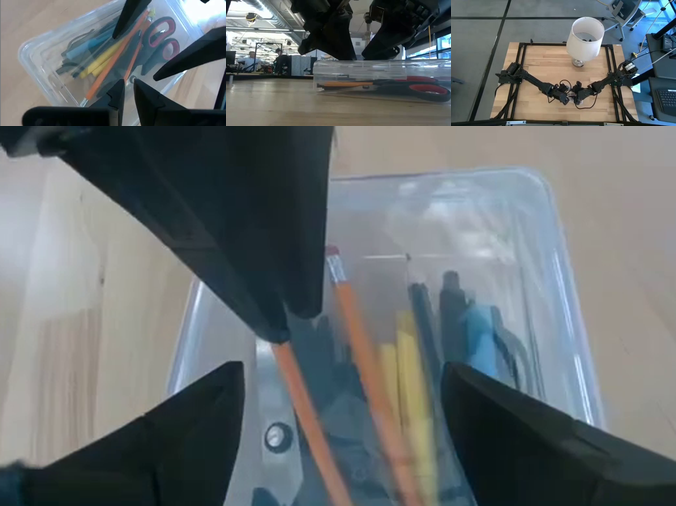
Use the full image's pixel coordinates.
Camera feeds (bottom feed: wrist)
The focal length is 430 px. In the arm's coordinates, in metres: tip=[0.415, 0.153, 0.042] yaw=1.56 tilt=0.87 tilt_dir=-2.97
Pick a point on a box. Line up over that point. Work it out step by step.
Box: at (336, 488)
Spot straight below the gripper: (364, 426)
Error right in the picture ~ -0.010 m
Error up in the picture ~ -0.019 m
Picture right, in the arm's axes = (cos(yaw), sin(yaw)) = (cos(1.56), sin(1.56)) = (0.011, 1.000)
Picture up, in the arm's axes = (-sin(yaw), cos(yaw)) = (-1.000, 0.011)
Move = error right * picture right + error up * picture up = -0.010 * (0.011, 1.000) + (-0.019) * (-1.000, 0.011) = (0.019, -0.010) m
Goal = tip + move = (0.415, 0.153) + (0.019, -0.010) = (0.434, 0.143) m
Length of the move = sqrt(0.019**2 + (-0.010)**2) = 0.021 m
Already lined up (within 0.02 m)? 0.021 >= 0.02, so no
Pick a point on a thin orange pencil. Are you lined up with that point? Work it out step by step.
Thin orange pencil: at (315, 436)
Spot straight below the gripper: (364, 426)
Error right in the picture ~ -0.016 m
Error up in the picture ~ -0.002 m
Picture right, in the arm's axes = (cos(yaw), sin(yaw)) = (cos(1.56), sin(1.56)) = (0.011, 1.000)
Picture up, in the arm's axes = (-sin(yaw), cos(yaw)) = (-1.000, 0.011)
Move = error right * picture right + error up * picture up = -0.016 * (0.011, 1.000) + (-0.002) * (-1.000, 0.011) = (0.002, -0.016) m
Goal = tip + move = (0.415, 0.153) + (0.002, -0.016) = (0.417, 0.137) m
Length of the move = sqrt(0.002**2 + (-0.016)**2) = 0.016 m
Lined up (within 0.02 m)? 0.016 < 0.02, so yes
